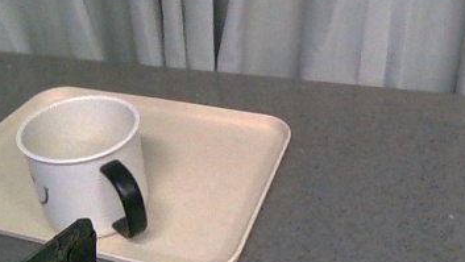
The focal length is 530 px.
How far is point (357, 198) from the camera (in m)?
0.47
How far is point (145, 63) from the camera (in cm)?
69.8
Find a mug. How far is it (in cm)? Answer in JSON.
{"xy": [78, 142], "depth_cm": 46.5}
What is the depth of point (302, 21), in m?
0.62
